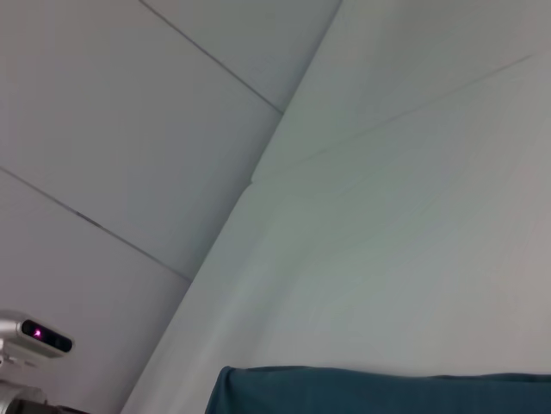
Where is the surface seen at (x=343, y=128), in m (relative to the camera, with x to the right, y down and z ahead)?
(0.098, -0.123, 0.800)

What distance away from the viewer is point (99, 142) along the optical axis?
97.8 centimetres

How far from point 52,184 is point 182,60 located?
1.189 feet

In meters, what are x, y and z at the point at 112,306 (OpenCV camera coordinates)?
(-0.305, 0.176, 0.954)

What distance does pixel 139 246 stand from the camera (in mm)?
993

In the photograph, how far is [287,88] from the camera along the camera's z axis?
120.8 cm

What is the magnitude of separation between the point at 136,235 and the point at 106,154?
6.30 inches

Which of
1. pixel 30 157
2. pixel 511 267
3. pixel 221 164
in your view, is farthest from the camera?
pixel 221 164

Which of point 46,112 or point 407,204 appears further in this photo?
point 46,112

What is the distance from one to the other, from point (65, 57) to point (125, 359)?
1.838ft

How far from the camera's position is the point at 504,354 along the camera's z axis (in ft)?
1.101

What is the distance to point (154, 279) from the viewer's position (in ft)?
3.278

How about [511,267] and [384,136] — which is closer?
[511,267]

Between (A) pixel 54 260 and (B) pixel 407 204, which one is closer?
(B) pixel 407 204

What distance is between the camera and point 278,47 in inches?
47.54

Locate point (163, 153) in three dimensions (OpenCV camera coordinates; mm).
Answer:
(-233, -110, 1039)

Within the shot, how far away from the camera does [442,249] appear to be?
0.443 m

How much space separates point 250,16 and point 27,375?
843 mm

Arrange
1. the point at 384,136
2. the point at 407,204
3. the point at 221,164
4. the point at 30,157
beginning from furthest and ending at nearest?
the point at 221,164
the point at 30,157
the point at 384,136
the point at 407,204

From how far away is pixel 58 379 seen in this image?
0.894m

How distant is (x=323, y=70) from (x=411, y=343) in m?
0.795

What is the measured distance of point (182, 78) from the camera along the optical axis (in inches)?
42.45

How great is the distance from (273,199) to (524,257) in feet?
1.765
